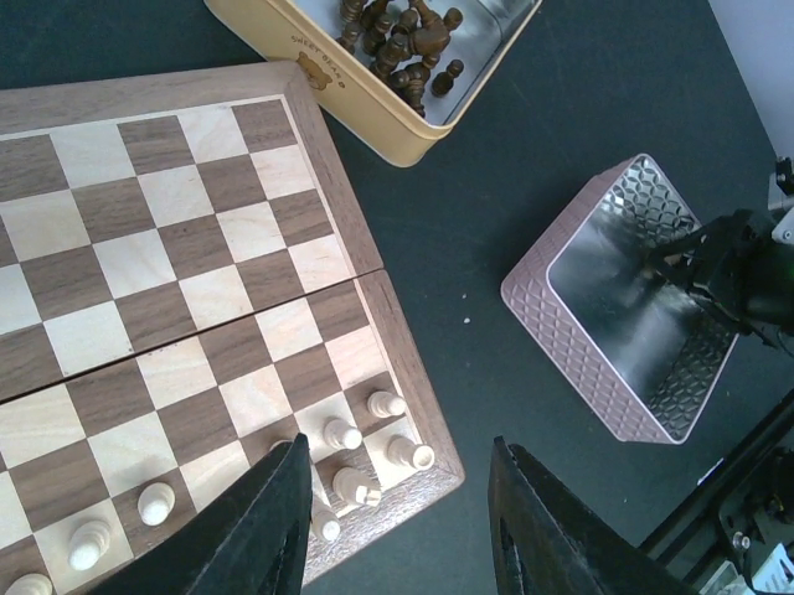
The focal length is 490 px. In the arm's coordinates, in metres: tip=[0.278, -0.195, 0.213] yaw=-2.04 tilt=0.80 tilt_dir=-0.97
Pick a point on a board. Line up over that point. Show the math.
Board: pixel (200, 294)
Going straight down, the gripper lands at: (253, 437)
Error right in the image ≈ -0.033 m
Error up in the image ≈ 0.073 m
Image right, in the arm's axes = (cos(yaw), sin(yaw)) = (cos(-2.04), sin(-2.04)) = (-0.452, -0.892)
Image up, in the arm's axes = (-sin(yaw), cos(yaw)) = (0.892, -0.452)
Move = error right · image right + error up · image up = -0.033 · (-0.452, -0.892) + 0.073 · (0.892, -0.452) = (0.080, -0.004) m
New position = tip + move = (0.278, -0.195) + (0.080, -0.004) = (0.358, -0.199) m
Distance to move = √(0.080² + (-0.004)²) = 0.080 m
Lined up before the move (within 0.02 m)? 0.080 ≥ 0.02, so no
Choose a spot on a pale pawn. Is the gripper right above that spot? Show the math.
Pale pawn: pixel (155, 502)
Going straight down, the gripper lands at: (253, 437)
Error right in the image ≈ -0.044 m
Error up in the image ≈ -0.029 m
Image right, in the arm's axes = (cos(yaw), sin(yaw)) = (cos(-2.04), sin(-2.04)) = (-0.452, -0.892)
Image up, in the arm's axes = (-sin(yaw), cos(yaw)) = (0.892, -0.452)
Move = error right · image right + error up · image up = -0.044 · (-0.452, -0.892) + (-0.029) · (0.892, -0.452) = (-0.006, 0.052) m
New position = tip + move = (0.278, -0.195) + (-0.006, 0.052) = (0.272, -0.143) m
Distance to move = √((-0.006)² + 0.052²) = 0.052 m
Lined up (within 0.02 m)? 0.052 ≥ 0.02, so no
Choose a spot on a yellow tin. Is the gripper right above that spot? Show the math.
Yellow tin: pixel (285, 30)
Going straight down, the gripper lands at: (253, 437)
Error right in the image ≈ -0.002 m
Error up in the image ≈ 0.236 m
Image right, in the arm's axes = (cos(yaw), sin(yaw)) = (cos(-2.04), sin(-2.04)) = (-0.452, -0.892)
Image up, in the arm's axes = (-sin(yaw), cos(yaw)) = (0.892, -0.452)
Move = error right · image right + error up · image up = -0.002 · (-0.452, -0.892) + 0.236 · (0.892, -0.452) = (0.211, -0.105) m
New position = tip + move = (0.278, -0.195) + (0.211, -0.105) = (0.489, -0.300) m
Distance to move = √(0.211² + (-0.105)²) = 0.236 m
Lined up (within 0.02 m)? 0.236 ≥ 0.02, so no
